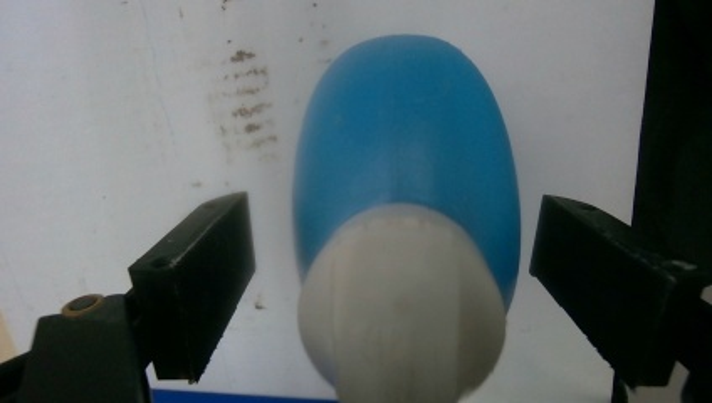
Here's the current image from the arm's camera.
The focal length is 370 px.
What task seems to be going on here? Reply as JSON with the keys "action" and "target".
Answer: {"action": "grasping or releasing", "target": "blue object with a whitish end"}
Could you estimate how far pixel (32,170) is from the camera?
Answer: That's 27.7 cm.
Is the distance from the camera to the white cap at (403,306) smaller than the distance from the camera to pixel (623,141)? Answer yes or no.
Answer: yes
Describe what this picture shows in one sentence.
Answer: A blue object with a rounded whitish end, possibly a bottle with a cap, sits between two black gripper jaws over a white surface with some brown smudges.
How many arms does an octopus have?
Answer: An octopus has eight arms.
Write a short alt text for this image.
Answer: Gripper jaws around blue-and-white object
